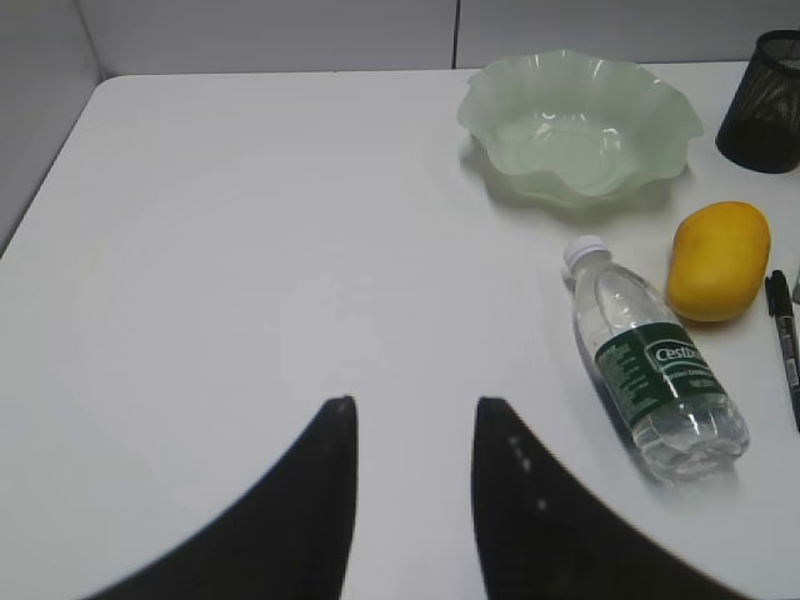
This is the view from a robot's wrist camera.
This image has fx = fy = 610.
**From the bottle seen at <681, 418>, how far is the mango seen at <720, 244>?**
0.153m

**I'm about to grab the bottle seen at <681, 418>. How wide is it?**
0.057m

**what depth is the mango seen at <720, 244> at**
0.438m

